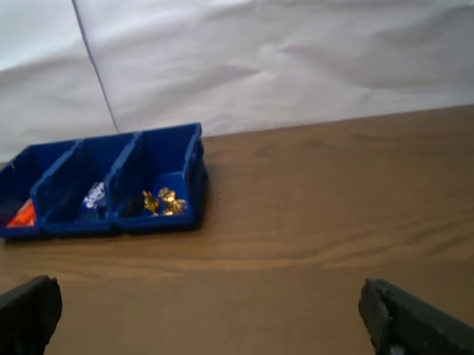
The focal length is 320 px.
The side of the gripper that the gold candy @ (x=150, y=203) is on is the left.
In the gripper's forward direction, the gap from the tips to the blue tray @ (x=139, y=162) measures 35.2 centimetres.
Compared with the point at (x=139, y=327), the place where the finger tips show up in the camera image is higher.
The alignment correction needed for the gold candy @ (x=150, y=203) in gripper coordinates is 9.3 centimetres to the left and 16.6 centimetres down.
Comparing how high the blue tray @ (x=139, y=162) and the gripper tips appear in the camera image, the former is higher.
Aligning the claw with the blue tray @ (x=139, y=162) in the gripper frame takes 11.4 centimetres to the left and 12.6 centimetres down.
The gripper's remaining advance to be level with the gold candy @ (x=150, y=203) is 30.3 centimetres.
